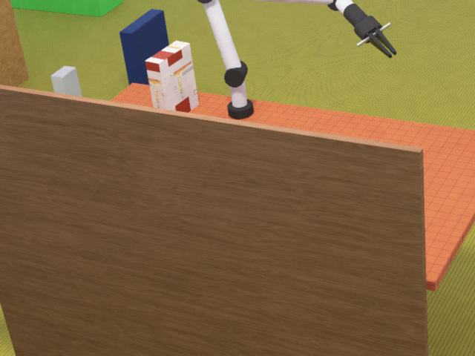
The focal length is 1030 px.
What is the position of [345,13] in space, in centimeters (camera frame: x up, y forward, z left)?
(50.7, 318.7, -33.3)

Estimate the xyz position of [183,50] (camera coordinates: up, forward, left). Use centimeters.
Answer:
(40.1, 323.5, 16.8)

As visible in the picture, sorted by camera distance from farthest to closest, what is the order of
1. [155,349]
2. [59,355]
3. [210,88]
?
[210,88], [59,355], [155,349]

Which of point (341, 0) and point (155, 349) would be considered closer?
point (155, 349)

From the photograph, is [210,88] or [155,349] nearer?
[155,349]

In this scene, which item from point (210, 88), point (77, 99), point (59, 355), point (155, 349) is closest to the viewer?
point (77, 99)

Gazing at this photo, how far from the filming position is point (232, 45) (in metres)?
3.149

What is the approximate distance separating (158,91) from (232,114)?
243 millimetres

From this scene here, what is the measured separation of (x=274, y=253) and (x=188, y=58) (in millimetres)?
989

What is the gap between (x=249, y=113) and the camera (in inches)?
127.81

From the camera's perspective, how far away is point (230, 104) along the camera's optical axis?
10.718 feet

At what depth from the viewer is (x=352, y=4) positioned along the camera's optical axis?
318.3 cm

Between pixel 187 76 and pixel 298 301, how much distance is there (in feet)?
3.363

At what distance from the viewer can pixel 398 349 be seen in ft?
8.050

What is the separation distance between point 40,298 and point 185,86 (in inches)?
31.70

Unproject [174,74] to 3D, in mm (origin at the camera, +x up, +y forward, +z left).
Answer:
(323, 3222, 198)

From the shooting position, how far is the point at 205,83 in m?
4.975

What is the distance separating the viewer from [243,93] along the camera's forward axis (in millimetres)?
3221

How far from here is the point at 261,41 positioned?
532.7 cm

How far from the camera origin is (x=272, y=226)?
2.445 metres

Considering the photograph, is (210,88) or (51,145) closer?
(51,145)

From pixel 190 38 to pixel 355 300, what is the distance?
3230 mm

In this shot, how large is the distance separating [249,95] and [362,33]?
1725 mm
